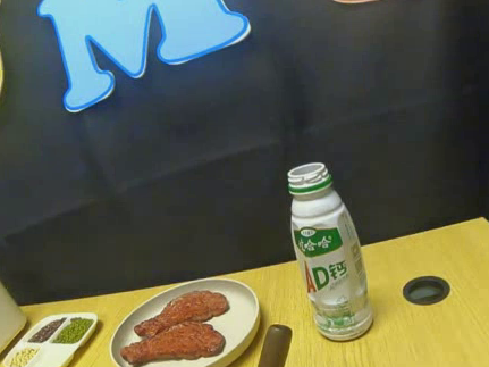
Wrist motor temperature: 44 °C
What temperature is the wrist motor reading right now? The wrist motor is reading 44 °C.
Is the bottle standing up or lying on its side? The bottle is standing upright.
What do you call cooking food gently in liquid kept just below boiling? Simmering
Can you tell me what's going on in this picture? A wooden table against a dark backdrop holds a plate of two drumsticks, a white and green bottle, and a small sectioned dish, with a blue letter M above.
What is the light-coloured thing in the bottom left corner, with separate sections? A small divided dish
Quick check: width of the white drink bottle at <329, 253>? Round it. I'd say 6 centimeters.
